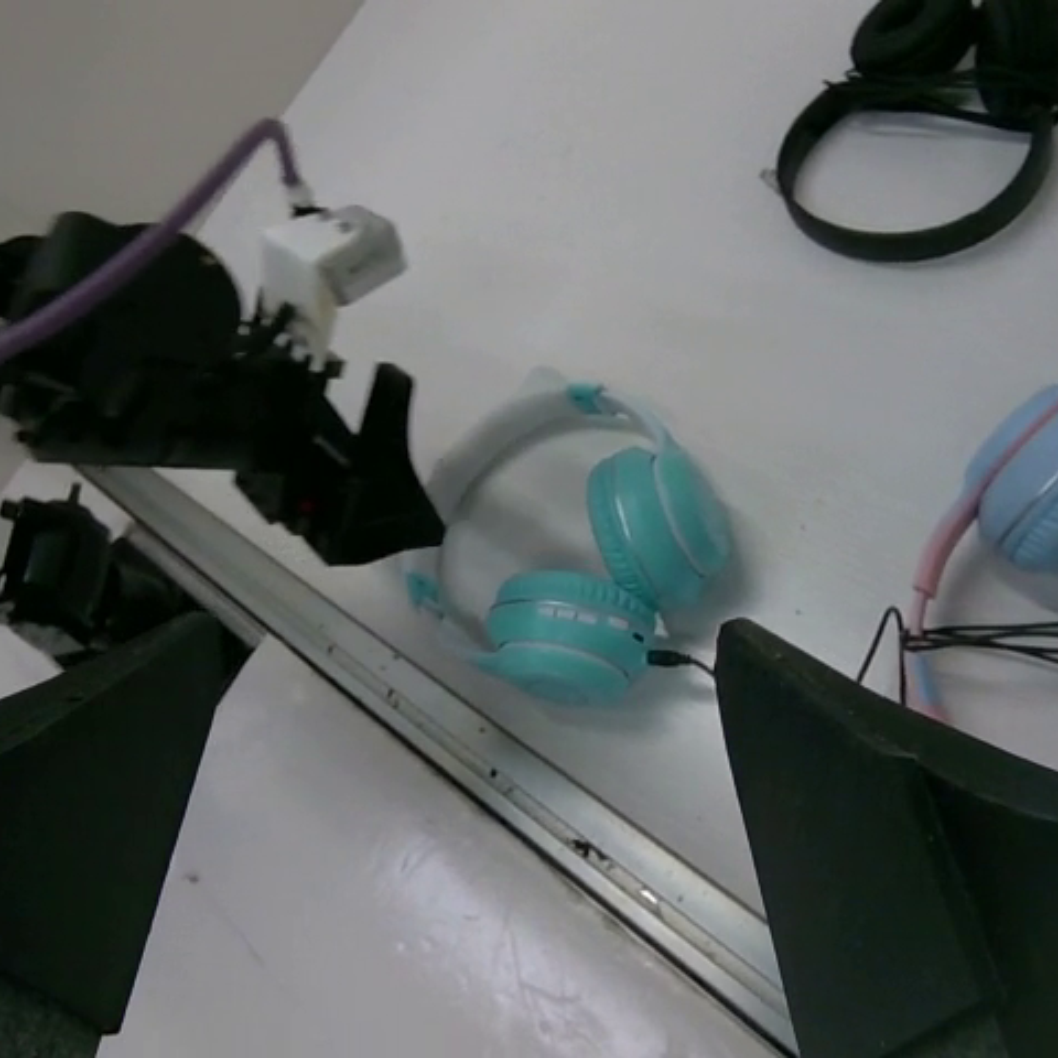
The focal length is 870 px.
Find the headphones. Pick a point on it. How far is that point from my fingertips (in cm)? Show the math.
Where the fingertips would meet: pixel (463, 634), depth ≈ 14.9 cm
Headphones: pixel (911, 45), depth ≈ 49.0 cm
Ahead = object depth − fingertip depth = 49.0 − 14.9 = 34.1 cm
Right of the fingertips ≈ 24.3 cm
Down from the fingertips ≈ -29.3 cm
Straight-line distance = √(ahead² + right² + down²) = √(34.1² + 24.3² + (-29.3)²) = 51.1 cm
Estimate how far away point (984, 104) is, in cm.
50.5
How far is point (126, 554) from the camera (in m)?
0.705
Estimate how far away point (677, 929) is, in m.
0.413
